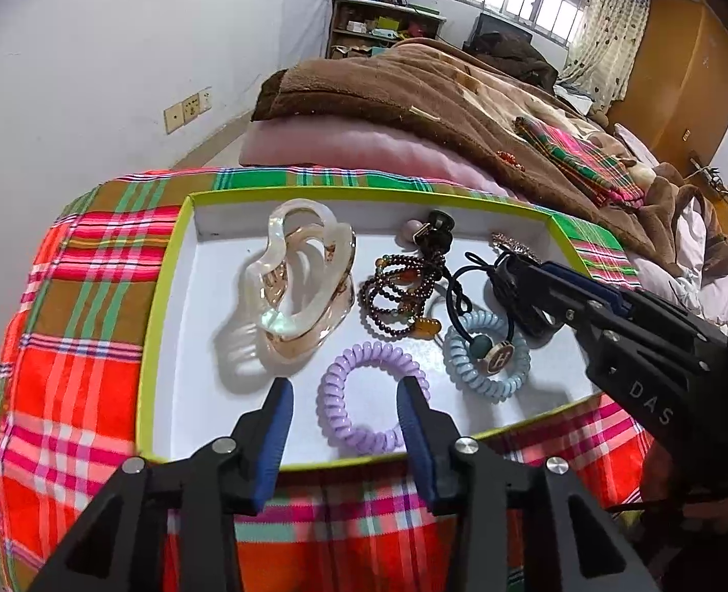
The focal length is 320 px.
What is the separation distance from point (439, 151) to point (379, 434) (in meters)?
0.335

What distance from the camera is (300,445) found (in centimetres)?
12.7

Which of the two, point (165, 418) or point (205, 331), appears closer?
point (165, 418)

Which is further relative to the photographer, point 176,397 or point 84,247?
point 84,247

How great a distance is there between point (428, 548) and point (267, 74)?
167.0 cm

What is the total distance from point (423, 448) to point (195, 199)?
17.9 centimetres

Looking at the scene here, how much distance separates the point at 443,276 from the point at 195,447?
0.166m

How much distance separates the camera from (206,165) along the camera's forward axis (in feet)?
3.410

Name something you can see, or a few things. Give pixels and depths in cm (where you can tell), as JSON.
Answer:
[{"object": "wooden wardrobe", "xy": [681, 64]}, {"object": "patterned curtain", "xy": [614, 29]}, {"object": "cluttered shelf", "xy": [378, 18]}, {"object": "socket plate", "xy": [188, 109], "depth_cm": 81.8}]

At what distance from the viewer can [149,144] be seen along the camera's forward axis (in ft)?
2.349

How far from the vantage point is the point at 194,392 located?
5.08 inches

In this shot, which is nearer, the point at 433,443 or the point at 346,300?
the point at 433,443

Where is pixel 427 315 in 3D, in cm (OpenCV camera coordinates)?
(3.7, 1.1, 18.2)

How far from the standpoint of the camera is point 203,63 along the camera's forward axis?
2.505 feet

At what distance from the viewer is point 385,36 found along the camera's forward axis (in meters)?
1.534

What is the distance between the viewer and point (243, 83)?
1045 millimetres

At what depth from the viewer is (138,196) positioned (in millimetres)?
196

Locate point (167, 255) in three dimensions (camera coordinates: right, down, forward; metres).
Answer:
(-0.097, -0.021, 0.134)
